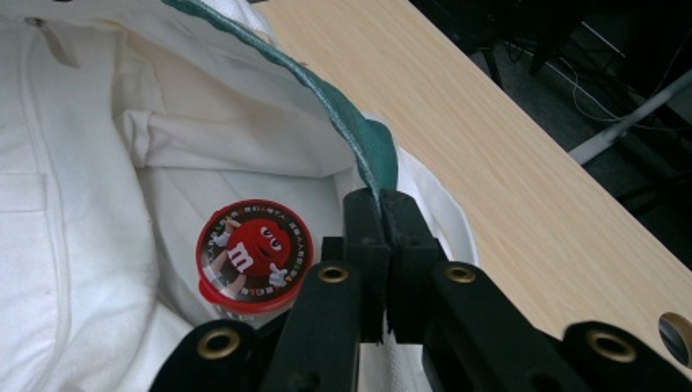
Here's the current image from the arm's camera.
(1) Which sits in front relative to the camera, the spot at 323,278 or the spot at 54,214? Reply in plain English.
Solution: The spot at 323,278, I think.
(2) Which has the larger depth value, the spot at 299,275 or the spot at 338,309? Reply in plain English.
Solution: The spot at 299,275, it's more distant.
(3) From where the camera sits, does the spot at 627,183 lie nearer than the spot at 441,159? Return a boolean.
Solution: false
